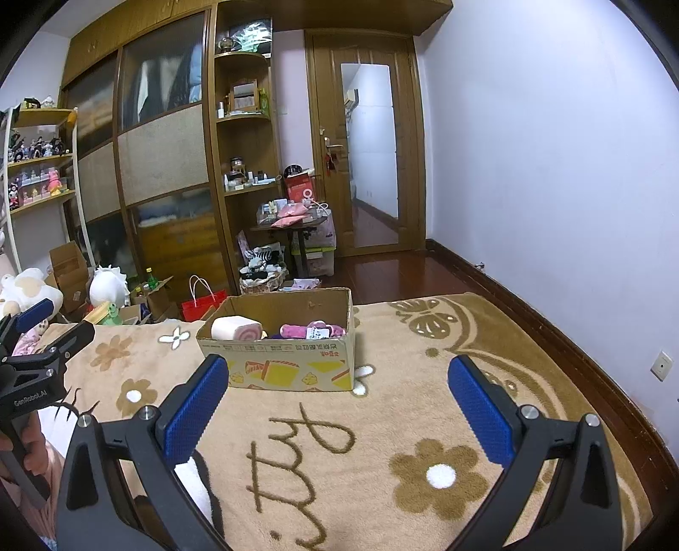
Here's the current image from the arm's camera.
Operator: Does the spot at (444,93) or the spot at (385,254) sit farther from the camera?
Robot: The spot at (385,254)
Operator: The spot at (155,404) is how far from the camera?
Robot: 35.3 centimetres
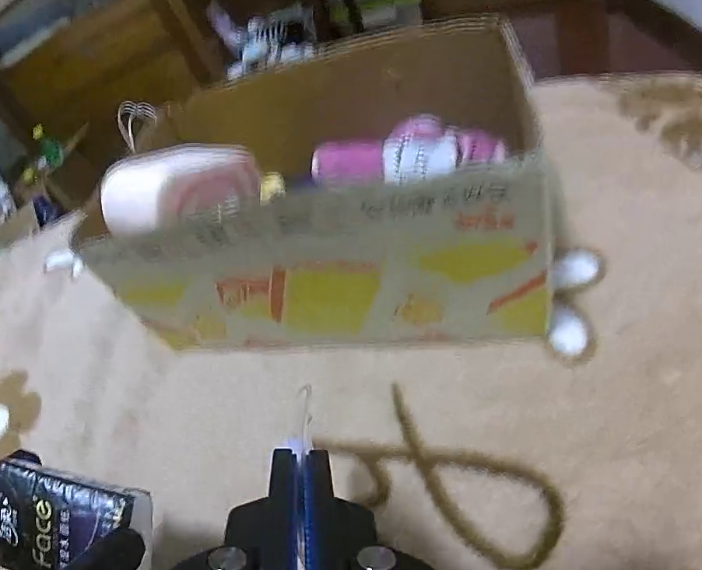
Operator: Does the spot at (103,309) or the spot at (177,282) sit farther from the camera?
Robot: The spot at (103,309)
Operator: The spot at (507,115) is how far from the camera?
Robot: 28.0 centimetres
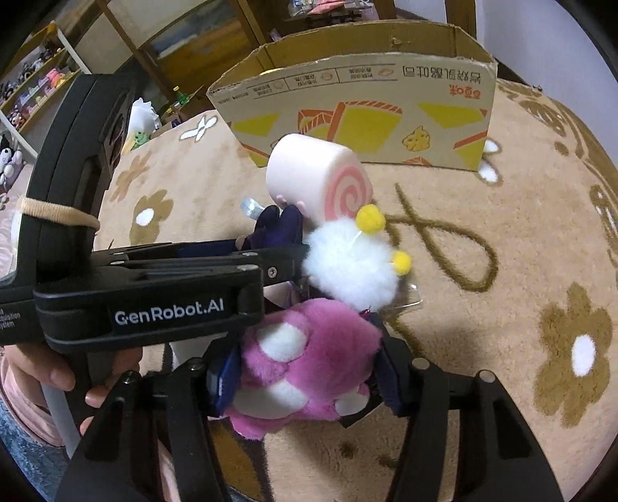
Operator: Does the spot at (286,100) or the spot at (498,297) sit farther from the camera?
Robot: The spot at (286,100)
Operator: The spot at (229,73) is how far from the camera?
Robot: 18.4 centimetres
